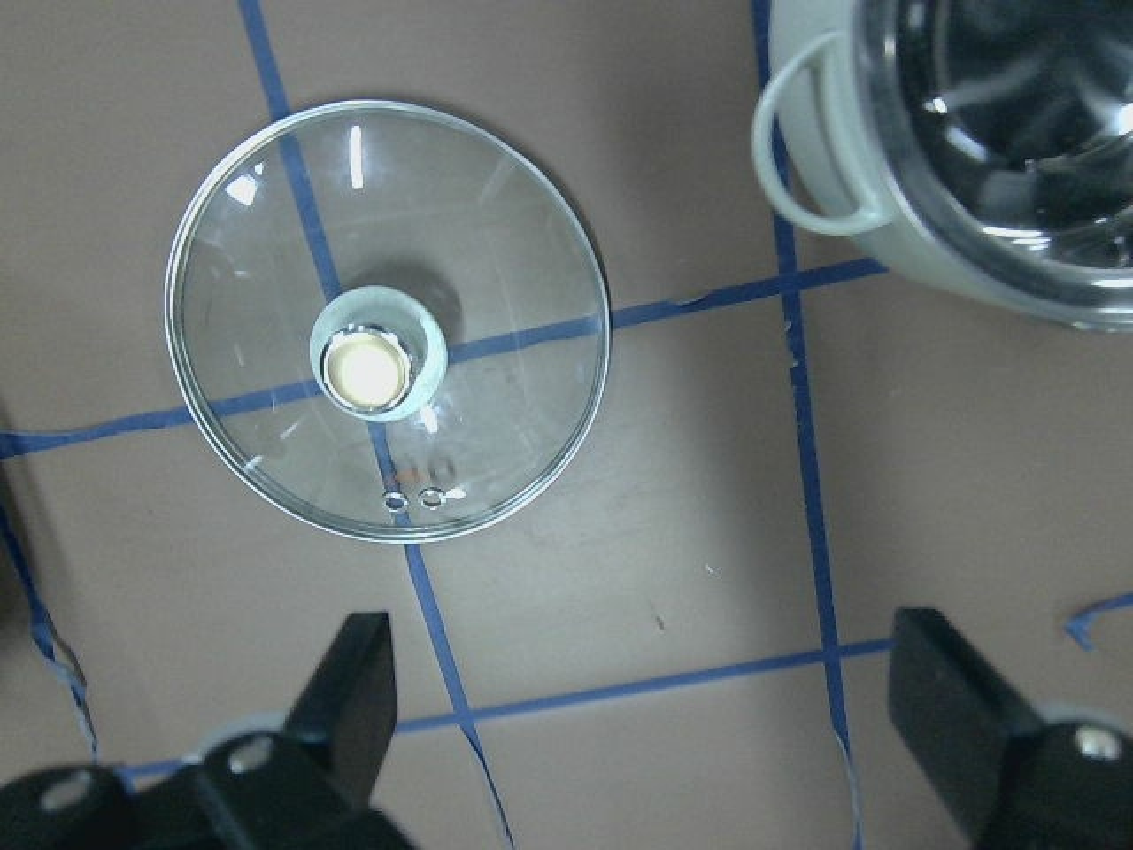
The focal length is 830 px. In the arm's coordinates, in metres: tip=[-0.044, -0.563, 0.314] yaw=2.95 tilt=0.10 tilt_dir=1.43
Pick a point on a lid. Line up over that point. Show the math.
Lid: pixel (386, 309)
Spot straight below the gripper: (611, 326)
Gap right in the image ~ -0.109 m
Gap up in the image ~ 0.019 m
Image right, in the arm's axes = (cos(yaw), sin(yaw)) = (cos(2.95), sin(2.95)) = (-0.982, 0.190)
Image up, in the arm's axes = (-sin(yaw), cos(yaw)) = (-0.190, -0.982)
Move = gap right * image right + gap up * image up = -0.109 * (-0.982, 0.190) + 0.019 * (-0.190, -0.982) = (0.103, -0.039) m
Target = tip + move = (-0.044, -0.563) + (0.103, -0.039) = (0.059, -0.602) m
Length of the move = sqrt(0.103**2 + (-0.039)**2) = 0.110 m
Lined up before moving (within 0.02 m)? 0.110 >= 0.02, so no
